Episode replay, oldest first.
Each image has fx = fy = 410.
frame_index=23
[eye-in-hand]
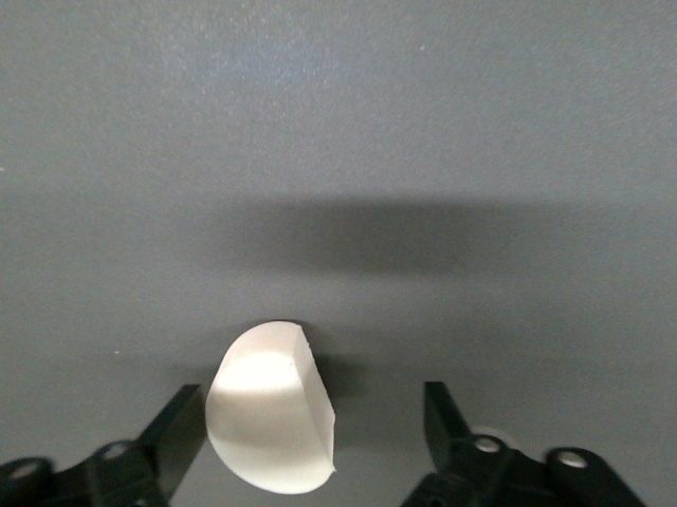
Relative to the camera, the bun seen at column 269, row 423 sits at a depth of 147mm.
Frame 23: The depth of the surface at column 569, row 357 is 178mm.
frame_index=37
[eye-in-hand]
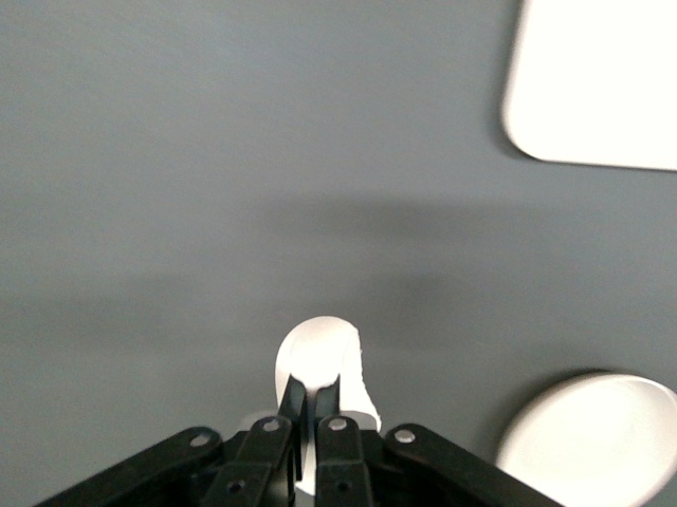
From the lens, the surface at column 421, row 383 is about 372mm away.
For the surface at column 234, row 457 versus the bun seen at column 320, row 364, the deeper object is the bun seen at column 320, row 364.
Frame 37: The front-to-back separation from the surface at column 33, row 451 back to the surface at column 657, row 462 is 82mm.
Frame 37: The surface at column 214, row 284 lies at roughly 313mm from the camera.
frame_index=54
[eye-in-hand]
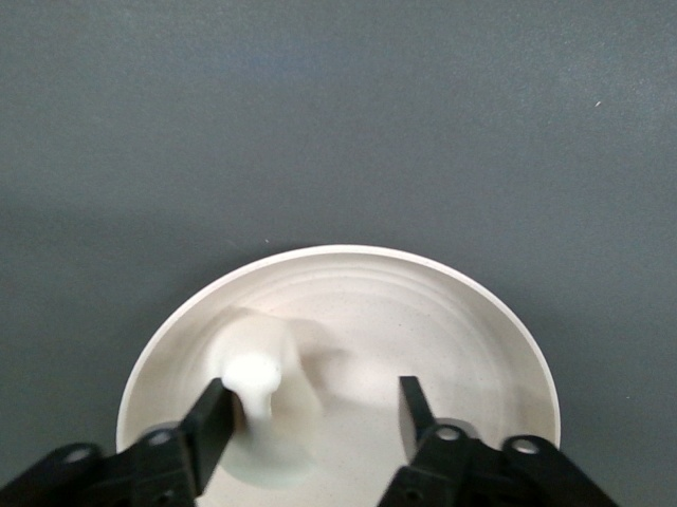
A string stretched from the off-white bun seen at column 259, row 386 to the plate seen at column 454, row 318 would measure 90mm.
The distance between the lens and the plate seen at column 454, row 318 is 182mm.
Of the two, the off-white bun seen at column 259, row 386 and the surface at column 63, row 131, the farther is the surface at column 63, row 131.
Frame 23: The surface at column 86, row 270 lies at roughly 168mm from the camera.
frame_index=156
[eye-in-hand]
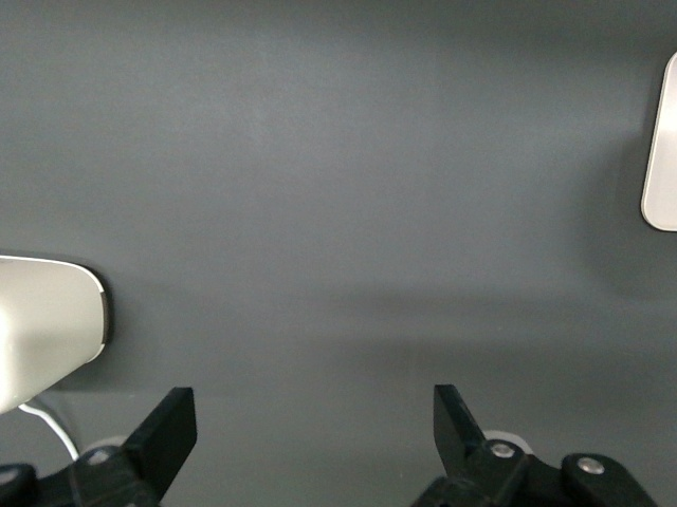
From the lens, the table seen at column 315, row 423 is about 562mm away.
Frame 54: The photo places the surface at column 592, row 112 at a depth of 171mm.
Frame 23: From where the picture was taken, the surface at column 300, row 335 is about 169mm away.
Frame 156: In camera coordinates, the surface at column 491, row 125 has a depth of 491mm.
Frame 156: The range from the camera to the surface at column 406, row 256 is 521mm.
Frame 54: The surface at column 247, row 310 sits 178mm from the camera.
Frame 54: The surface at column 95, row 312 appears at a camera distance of 186mm.
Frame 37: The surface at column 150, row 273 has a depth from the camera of 304mm.
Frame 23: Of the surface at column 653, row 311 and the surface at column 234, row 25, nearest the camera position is the surface at column 234, row 25.
